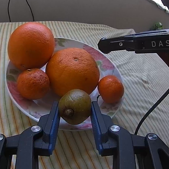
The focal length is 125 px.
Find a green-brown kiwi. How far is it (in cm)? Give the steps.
Pixel: (74, 106)
Edges: (64, 119), (87, 93)
Span in the image = sqrt((87 - 64)^2 + (119 - 93)^2) = 35 px
Actual span ≈ 3.2 cm
Distance from the camera = focal length * actual span / span in the image = 125 * 3.2 / 35 = 11.4 cm
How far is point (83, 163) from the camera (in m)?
0.12
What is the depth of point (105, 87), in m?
0.15
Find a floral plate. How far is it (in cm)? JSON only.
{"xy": [99, 59], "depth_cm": 23.1}
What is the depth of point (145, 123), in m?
0.18
